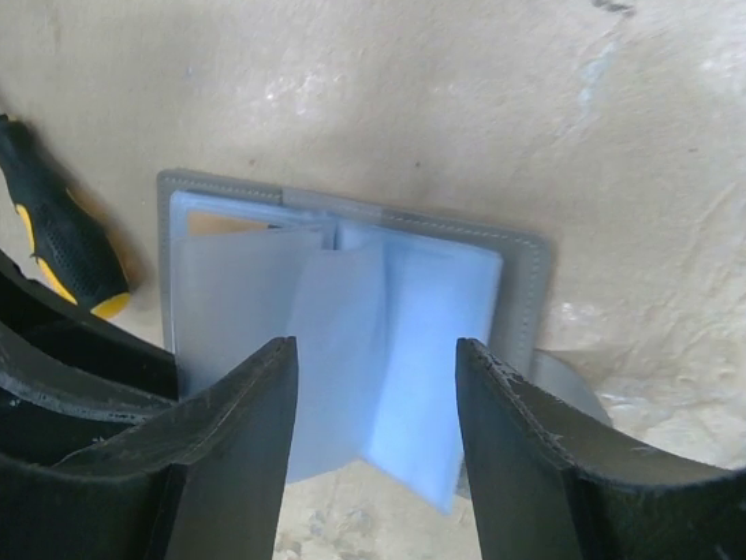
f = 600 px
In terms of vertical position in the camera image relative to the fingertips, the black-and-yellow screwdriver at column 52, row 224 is further up.
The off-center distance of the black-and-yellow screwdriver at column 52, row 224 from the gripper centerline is 13.7 centimeters to the left.
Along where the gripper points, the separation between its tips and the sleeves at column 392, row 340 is 4.2 centimeters.
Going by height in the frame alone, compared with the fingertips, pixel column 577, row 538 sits lower.
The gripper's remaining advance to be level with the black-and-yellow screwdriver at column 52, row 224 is 9.8 centimeters.
